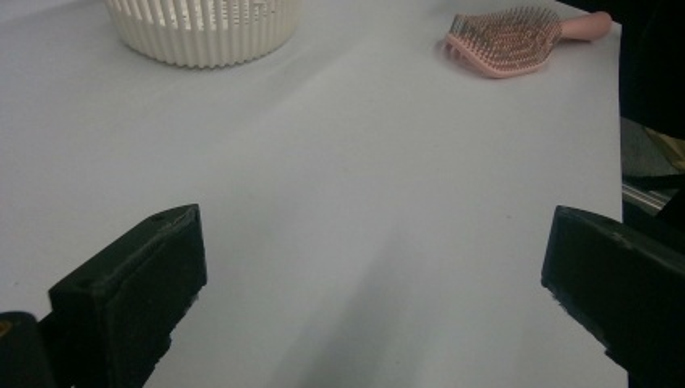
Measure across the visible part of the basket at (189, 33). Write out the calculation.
Real size ≈ 12.4 cm
Edge pixels: (118, 33), (291, 33)
Size in the image = 291 - 118 = 173 px
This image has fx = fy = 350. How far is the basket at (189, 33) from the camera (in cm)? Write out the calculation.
Distance from the camera = focal length · real size / size in the image = 350 · 12.4 / 173 = 25.1 cm
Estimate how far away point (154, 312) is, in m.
0.068
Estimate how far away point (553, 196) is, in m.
0.236
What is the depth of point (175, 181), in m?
0.194
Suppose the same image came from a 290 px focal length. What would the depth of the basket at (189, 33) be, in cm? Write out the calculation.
Distance from the camera = focal length · real size / size in the image = 290 · 12.4 / 173 = 20.8 cm
